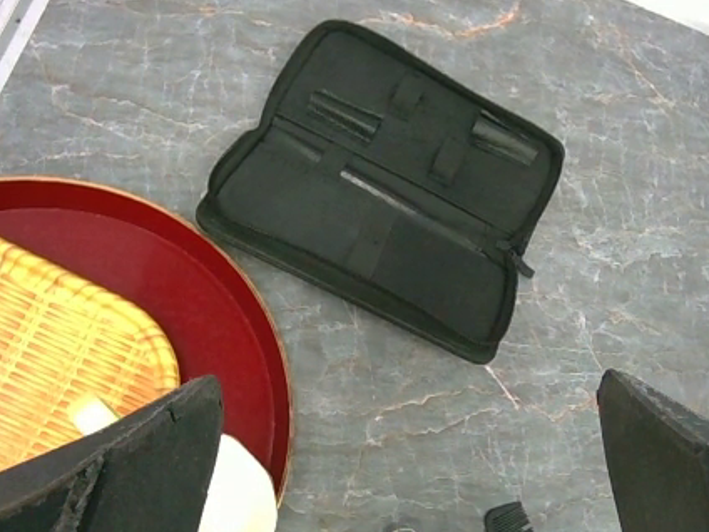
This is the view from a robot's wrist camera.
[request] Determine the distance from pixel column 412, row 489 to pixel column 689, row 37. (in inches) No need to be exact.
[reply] 20
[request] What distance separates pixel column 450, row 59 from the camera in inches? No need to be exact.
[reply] 22
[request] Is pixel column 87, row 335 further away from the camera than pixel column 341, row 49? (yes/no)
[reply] No
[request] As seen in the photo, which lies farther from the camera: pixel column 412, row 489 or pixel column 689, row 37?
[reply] pixel column 689, row 37
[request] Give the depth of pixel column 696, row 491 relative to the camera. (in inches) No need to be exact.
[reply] 4
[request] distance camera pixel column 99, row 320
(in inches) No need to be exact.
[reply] 16
